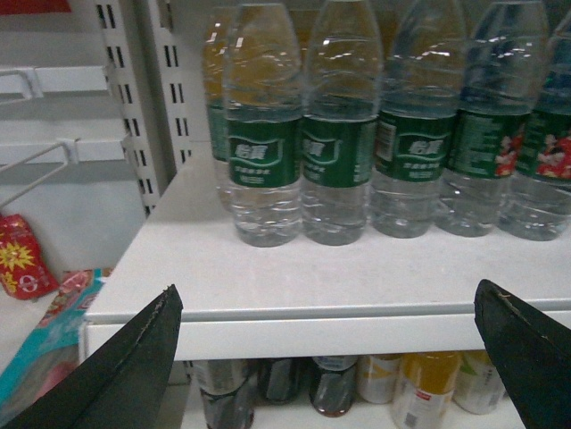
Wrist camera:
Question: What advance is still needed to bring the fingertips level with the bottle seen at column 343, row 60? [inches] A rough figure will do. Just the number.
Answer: 8

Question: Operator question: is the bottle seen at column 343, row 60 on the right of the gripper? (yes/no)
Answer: Yes

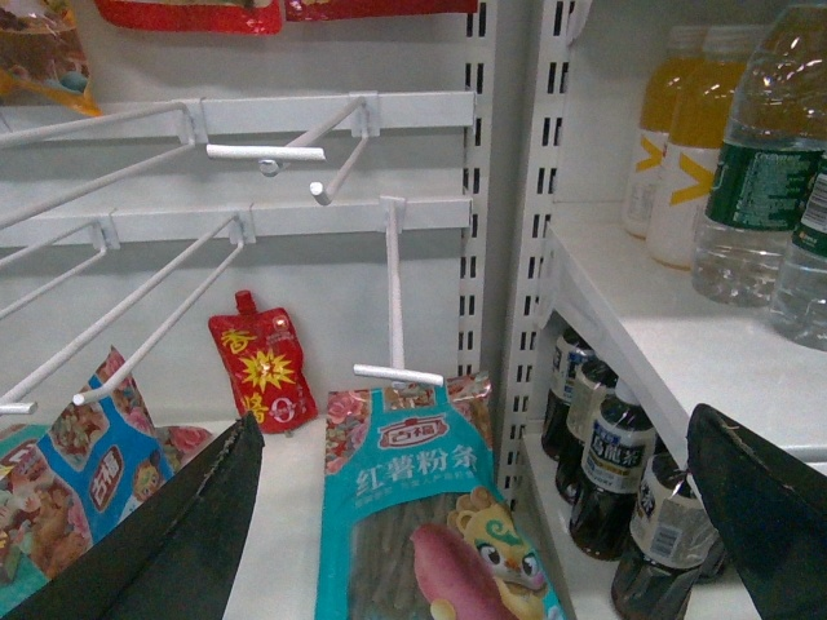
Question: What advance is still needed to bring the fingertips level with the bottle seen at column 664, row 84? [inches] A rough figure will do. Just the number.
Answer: 16

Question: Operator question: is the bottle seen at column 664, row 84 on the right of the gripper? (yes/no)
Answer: Yes

